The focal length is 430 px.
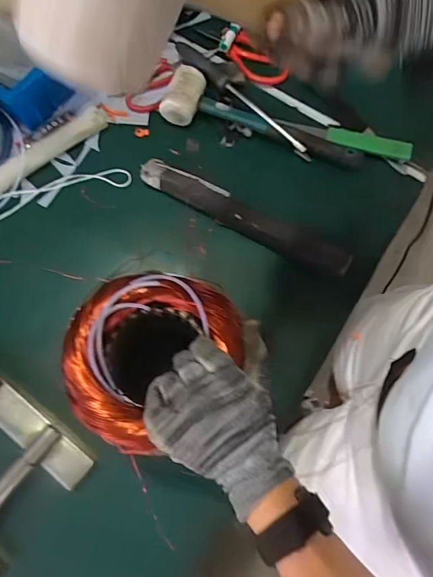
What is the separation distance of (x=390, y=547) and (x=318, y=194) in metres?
0.45

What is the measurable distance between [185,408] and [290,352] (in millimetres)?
293

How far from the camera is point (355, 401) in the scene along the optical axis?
0.45 m

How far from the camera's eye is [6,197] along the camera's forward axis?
569mm

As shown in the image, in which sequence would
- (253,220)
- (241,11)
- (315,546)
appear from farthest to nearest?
(253,220)
(315,546)
(241,11)

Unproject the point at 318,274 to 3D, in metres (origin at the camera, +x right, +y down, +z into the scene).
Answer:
(0.134, -0.018, 0.564)

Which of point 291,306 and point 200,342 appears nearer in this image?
point 200,342

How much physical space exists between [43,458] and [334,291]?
397 millimetres

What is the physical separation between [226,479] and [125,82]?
289 millimetres

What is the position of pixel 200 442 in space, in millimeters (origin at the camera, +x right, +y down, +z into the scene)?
(-12, 112, 314)

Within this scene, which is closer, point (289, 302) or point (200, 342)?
point (200, 342)

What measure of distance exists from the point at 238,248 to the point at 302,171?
15.8 cm

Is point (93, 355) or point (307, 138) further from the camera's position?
point (307, 138)

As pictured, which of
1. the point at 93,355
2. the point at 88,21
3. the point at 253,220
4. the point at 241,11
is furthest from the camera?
the point at 253,220

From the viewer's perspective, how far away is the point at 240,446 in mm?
322

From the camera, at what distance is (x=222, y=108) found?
592 mm

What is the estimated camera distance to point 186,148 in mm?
610

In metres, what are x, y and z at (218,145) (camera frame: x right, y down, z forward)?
(0.003, -0.203, 0.609)

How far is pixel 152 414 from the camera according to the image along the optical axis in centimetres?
31.9

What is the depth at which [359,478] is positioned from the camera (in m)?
0.42

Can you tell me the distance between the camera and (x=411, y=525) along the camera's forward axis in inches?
13.03

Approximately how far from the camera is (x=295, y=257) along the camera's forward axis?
55.7 cm

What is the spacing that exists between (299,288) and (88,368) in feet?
1.03
